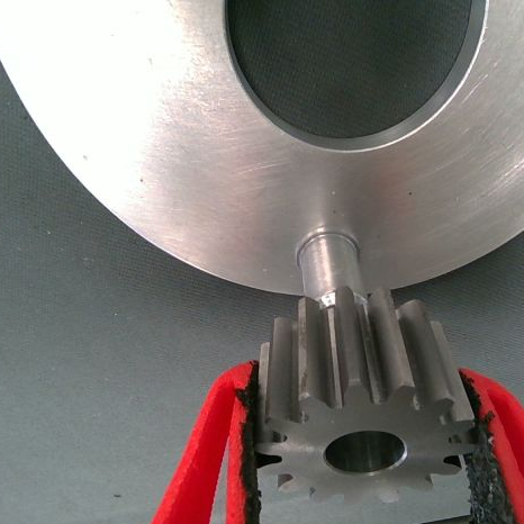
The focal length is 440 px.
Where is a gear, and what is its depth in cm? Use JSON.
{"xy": [367, 413], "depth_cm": 7.3}
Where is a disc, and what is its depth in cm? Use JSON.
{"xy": [134, 89], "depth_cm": 8.7}
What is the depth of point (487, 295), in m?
0.138
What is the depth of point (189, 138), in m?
0.094
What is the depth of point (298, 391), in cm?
7.3
